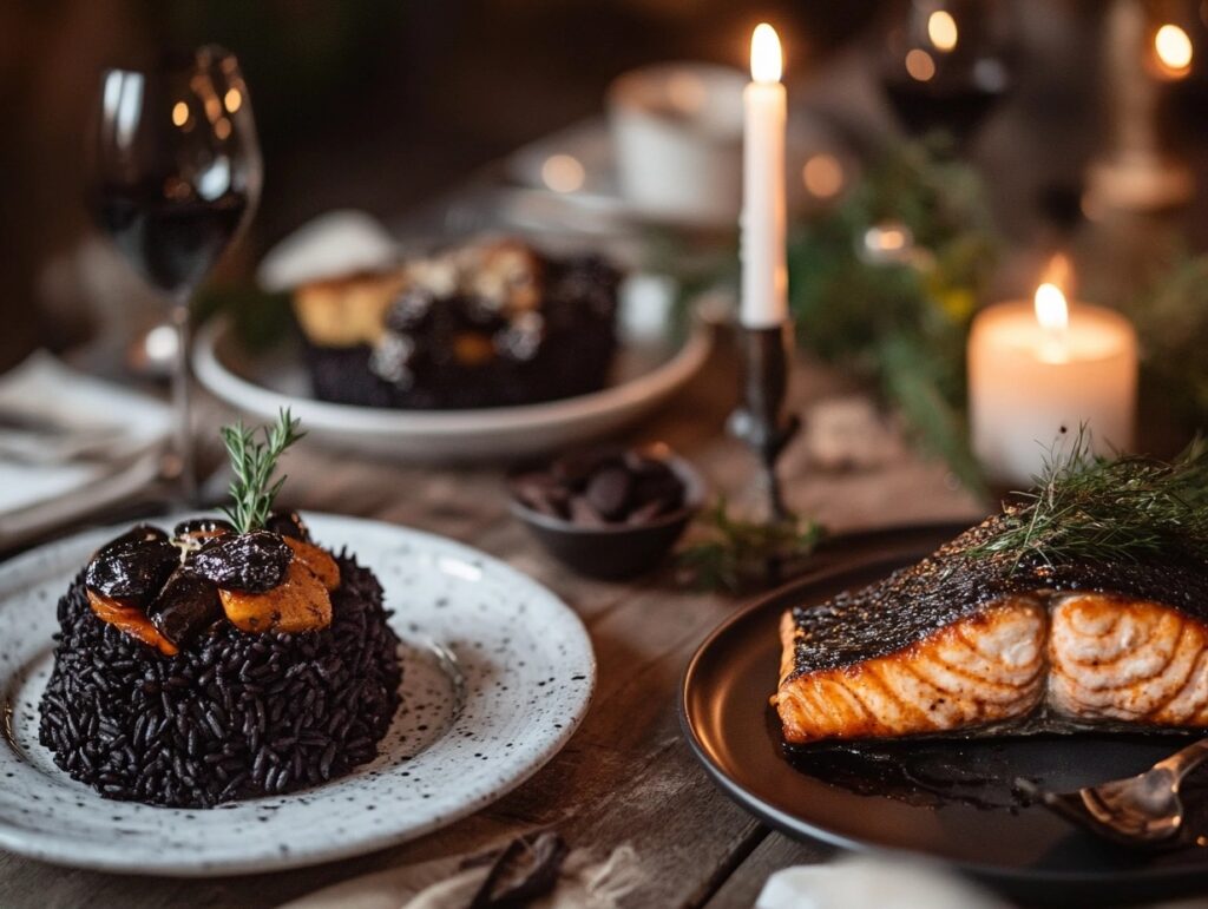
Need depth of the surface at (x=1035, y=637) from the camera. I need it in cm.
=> about 82.3 cm
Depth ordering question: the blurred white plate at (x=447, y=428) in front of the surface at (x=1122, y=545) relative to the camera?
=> no
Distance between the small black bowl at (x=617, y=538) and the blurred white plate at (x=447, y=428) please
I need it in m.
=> about 0.148 m
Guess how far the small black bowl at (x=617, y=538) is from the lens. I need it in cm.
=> about 98.7 cm
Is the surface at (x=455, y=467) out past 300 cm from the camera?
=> no
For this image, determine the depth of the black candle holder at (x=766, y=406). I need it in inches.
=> about 41.1 in
